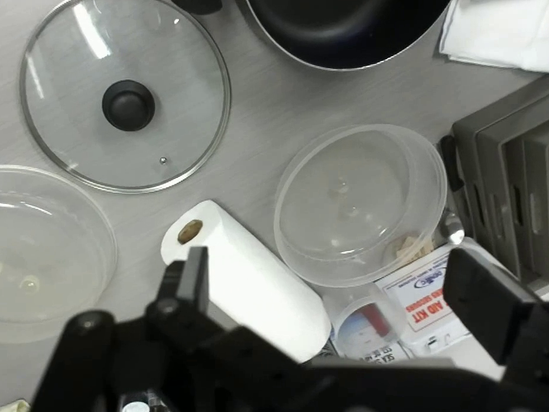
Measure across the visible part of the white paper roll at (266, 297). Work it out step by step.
True span ~ 27.8 cm
Opposite edges: (176, 221), (323, 345)
Span in the image = sqrt((323 - 176)**2 + (345 - 221)**2) = 192 px
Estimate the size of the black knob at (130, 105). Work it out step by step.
True span ~ 5.8 cm
Opposite edges: (102, 105), (155, 105)
Span in the image = 155 - 102 = 53 px
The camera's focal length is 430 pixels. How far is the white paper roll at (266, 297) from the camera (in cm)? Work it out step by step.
Depth = focal length * true span / span in the image = 430 * 27.8 / 192 = 62.3 cm
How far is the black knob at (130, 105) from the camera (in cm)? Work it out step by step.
Depth = focal length * true span / span in the image = 430 * 5.8 / 53 = 47.1 cm
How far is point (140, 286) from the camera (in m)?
0.674
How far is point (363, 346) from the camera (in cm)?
64.4
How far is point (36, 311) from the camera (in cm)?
59.9
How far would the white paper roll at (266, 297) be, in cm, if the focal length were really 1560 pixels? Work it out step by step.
Depth = focal length * true span / span in the image = 1560 * 27.8 / 192 = 225.9 cm
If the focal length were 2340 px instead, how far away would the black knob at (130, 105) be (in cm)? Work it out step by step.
Depth = focal length * true span / span in the image = 2340 * 5.8 / 53 = 256.1 cm
